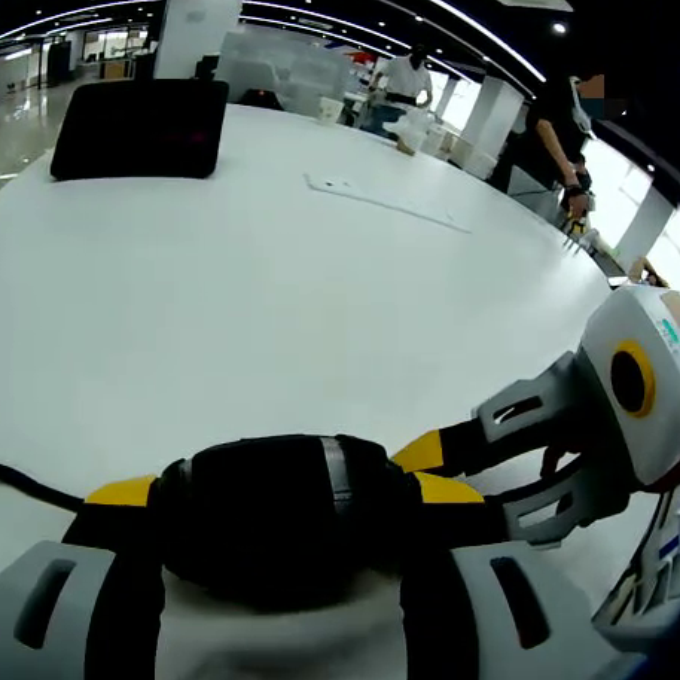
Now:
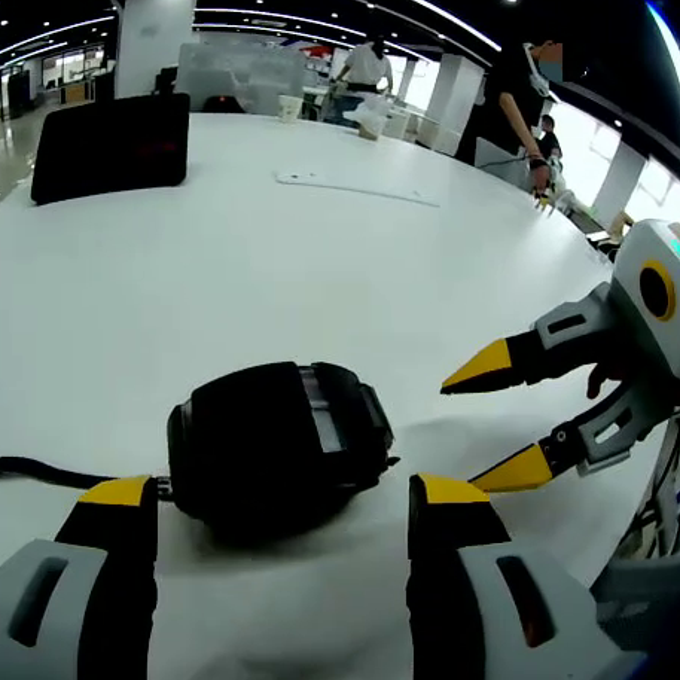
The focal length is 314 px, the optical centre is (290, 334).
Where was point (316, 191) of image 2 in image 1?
[347, 201]
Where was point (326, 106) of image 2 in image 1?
[364, 113]
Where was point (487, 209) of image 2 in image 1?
[515, 240]
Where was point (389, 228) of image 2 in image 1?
[417, 250]
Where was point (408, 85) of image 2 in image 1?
[447, 103]
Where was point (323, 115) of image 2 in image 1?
[360, 122]
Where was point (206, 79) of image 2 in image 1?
[246, 71]
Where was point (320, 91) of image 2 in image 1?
[359, 98]
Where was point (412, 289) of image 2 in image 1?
[435, 320]
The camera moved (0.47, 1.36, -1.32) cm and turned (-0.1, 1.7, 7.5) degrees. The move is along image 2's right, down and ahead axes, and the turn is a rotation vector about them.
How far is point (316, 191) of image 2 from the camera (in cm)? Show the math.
Same point in image 1: (347, 201)
Lens distortion: too large to triangulate
Estimated depth ≈ 41.4 cm
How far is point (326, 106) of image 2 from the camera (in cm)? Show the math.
Same point in image 1: (364, 113)
Lens distortion: too large to triangulate
Estimated depth ≈ 239.3 cm
